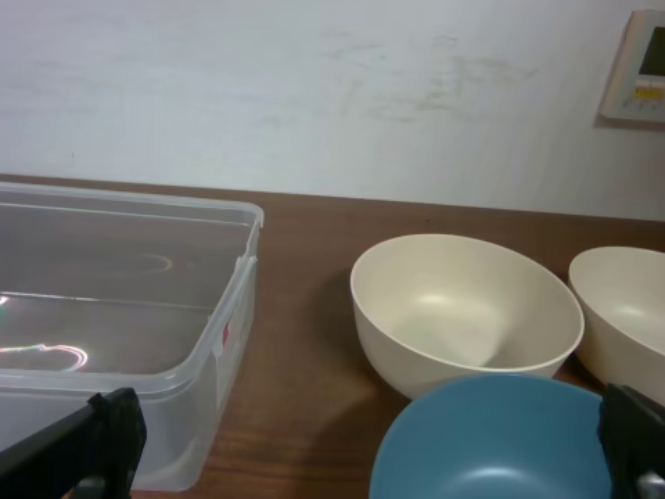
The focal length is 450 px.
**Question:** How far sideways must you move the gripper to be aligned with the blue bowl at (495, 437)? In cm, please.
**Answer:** 7.9 centimeters right

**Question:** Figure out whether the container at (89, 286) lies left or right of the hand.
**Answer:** left

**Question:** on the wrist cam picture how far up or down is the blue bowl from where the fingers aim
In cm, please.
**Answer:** 14.0 centimeters down

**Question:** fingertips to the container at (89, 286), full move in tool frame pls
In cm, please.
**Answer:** 22.8 centimeters left, 11.3 centimeters down, 25.3 centimeters forward

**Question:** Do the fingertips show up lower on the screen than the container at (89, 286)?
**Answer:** yes

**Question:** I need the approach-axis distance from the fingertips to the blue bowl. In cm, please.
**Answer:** 12.3 centimeters

